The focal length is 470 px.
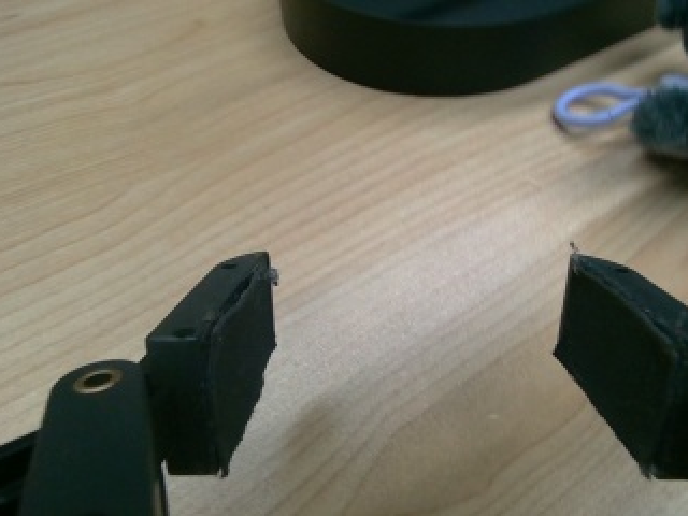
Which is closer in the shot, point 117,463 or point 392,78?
point 117,463

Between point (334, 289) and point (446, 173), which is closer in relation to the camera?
point (334, 289)

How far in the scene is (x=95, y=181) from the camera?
0.563ft

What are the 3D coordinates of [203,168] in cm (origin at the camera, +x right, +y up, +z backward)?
(-5.1, 3.2, -17.3)

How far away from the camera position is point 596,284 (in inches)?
3.19

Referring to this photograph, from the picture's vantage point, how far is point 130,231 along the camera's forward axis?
157mm

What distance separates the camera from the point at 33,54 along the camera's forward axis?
0.221 meters

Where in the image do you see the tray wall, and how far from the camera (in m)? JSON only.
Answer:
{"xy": [456, 48], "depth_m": 0.172}

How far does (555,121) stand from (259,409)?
14.9cm

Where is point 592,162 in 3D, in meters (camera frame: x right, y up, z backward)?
(0.090, 0.035, -0.163)

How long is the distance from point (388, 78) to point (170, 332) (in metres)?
0.149

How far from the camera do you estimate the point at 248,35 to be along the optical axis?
221mm

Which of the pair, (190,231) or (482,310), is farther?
(190,231)

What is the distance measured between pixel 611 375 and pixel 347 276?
0.265ft

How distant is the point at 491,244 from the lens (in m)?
0.146

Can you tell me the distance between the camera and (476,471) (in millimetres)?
109

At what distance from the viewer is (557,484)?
0.106 m

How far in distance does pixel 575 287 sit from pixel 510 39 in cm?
12.2
